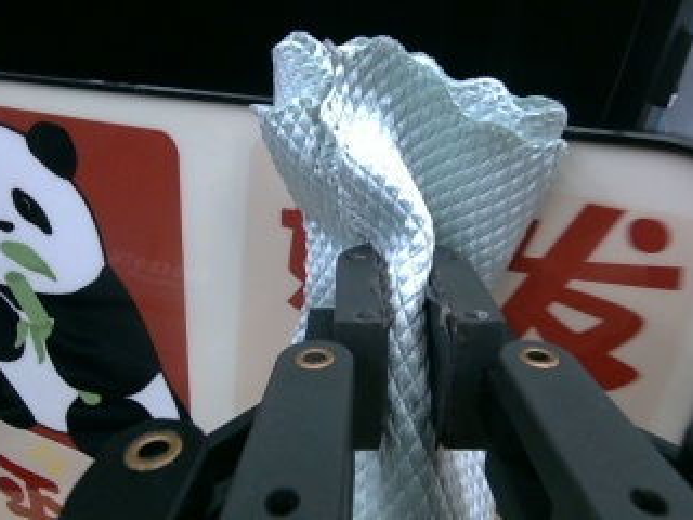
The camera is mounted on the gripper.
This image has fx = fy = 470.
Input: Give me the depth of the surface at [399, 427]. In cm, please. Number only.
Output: 8.2
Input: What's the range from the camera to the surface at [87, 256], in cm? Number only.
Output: 16.1
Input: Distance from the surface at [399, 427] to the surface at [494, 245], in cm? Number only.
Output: 3.9
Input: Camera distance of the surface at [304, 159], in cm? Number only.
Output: 8.9
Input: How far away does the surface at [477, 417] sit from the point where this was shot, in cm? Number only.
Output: 7.7
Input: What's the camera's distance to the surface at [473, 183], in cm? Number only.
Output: 8.9
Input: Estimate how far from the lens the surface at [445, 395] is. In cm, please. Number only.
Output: 7.7
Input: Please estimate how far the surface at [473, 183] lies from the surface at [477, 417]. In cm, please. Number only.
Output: 4.3
